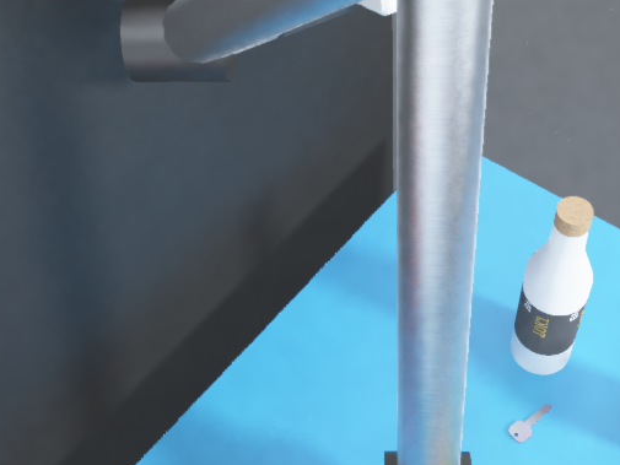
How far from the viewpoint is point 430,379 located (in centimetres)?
60.2

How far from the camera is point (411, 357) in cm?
59.6

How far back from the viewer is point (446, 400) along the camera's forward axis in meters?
0.618

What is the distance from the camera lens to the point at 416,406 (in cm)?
62.5

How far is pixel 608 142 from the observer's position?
1.982 meters

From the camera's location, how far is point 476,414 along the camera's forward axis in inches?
34.33

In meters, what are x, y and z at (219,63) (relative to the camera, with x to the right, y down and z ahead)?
(-0.063, -0.117, 0.617)

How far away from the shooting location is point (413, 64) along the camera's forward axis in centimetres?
45.1

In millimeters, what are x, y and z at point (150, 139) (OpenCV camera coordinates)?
(-139, -82, 786)

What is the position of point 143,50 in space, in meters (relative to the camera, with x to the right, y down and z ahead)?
(-0.115, -0.125, 0.615)

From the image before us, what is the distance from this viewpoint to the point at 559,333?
2.700 feet

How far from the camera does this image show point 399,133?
0.491 meters

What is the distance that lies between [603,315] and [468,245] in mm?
450
